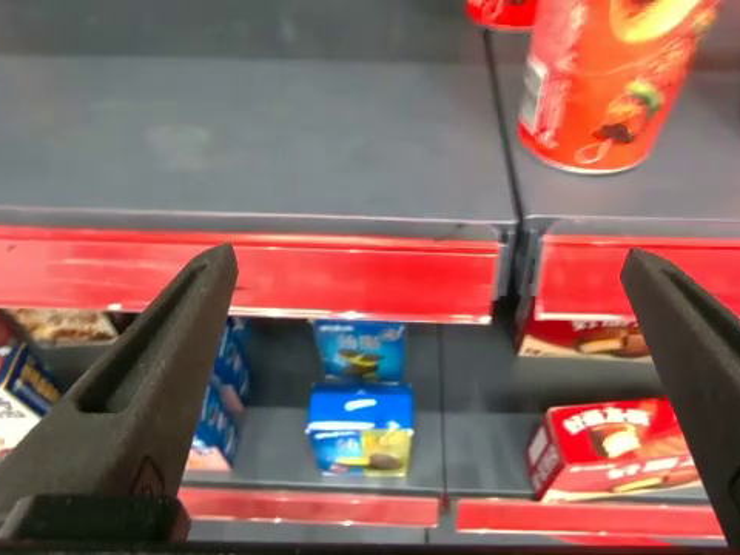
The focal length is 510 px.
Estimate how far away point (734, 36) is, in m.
0.32
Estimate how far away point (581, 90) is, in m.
0.21
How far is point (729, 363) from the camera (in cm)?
8.5
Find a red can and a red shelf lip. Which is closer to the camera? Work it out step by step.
Red can: at (612, 47), depth ≈ 19.7 cm
Red shelf lip: at (312, 276), depth ≈ 23.2 cm
Depths: 19.7 < 23.2
Closer: red can
